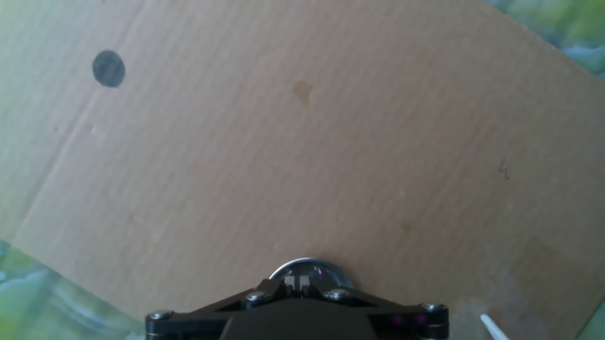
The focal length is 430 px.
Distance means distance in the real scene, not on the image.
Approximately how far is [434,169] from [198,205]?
5.96 inches

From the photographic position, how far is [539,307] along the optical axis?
0.28 meters

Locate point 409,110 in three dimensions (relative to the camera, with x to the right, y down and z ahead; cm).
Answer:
(6.5, -3.5, 26.7)

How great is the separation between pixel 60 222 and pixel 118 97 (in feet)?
0.29

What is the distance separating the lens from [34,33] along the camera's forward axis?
26.6 cm

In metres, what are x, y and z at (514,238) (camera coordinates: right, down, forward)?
(0.133, 0.046, 0.273)

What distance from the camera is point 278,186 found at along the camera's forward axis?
0.27 metres

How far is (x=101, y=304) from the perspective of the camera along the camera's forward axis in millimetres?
285

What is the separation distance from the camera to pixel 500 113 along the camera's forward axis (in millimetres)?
267

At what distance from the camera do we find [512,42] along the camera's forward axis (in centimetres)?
26.5

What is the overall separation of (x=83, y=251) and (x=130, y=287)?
0.04 m

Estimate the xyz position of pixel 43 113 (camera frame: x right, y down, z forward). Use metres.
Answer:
(-0.165, -0.033, 0.270)

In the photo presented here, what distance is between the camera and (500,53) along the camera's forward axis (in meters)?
0.27

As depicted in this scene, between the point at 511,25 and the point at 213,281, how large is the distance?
0.25 meters

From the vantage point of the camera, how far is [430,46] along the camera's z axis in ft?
0.87

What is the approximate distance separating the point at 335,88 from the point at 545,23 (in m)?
0.14

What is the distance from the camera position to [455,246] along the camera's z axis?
0.27 metres

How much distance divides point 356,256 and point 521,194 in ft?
0.36
